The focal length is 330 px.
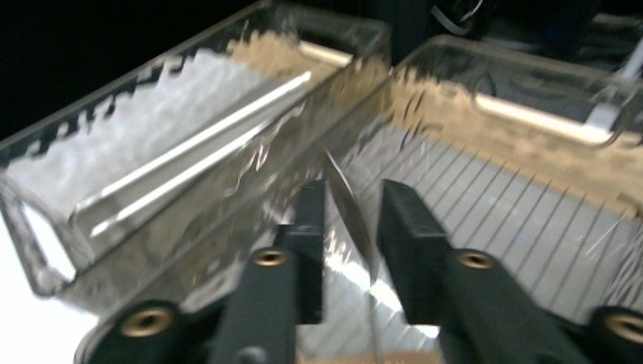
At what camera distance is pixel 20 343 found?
0.217 meters

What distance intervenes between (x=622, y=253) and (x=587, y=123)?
7.6 cm

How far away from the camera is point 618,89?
17.0cm

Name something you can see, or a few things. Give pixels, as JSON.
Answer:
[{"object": "knife blade", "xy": [349, 208]}]

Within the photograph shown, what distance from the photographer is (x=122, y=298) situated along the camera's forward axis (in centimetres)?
16.9

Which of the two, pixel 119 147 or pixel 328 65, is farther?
pixel 328 65

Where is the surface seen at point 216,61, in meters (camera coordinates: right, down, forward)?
(-0.100, -0.115, 0.314)

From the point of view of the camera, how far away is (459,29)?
131.5cm

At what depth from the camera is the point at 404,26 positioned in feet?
3.873

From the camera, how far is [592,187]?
0.207m

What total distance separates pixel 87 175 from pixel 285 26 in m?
0.225

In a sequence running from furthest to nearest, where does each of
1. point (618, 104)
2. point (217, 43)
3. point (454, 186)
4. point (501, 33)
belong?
point (501, 33) > point (217, 43) > point (454, 186) > point (618, 104)

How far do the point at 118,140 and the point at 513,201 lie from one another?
311 mm

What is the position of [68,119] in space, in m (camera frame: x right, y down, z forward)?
(-0.190, -0.048, 0.247)

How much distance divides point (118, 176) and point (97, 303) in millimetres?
164

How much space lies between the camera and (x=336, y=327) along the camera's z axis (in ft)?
0.610

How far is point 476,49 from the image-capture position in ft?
0.690

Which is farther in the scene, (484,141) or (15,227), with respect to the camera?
(484,141)
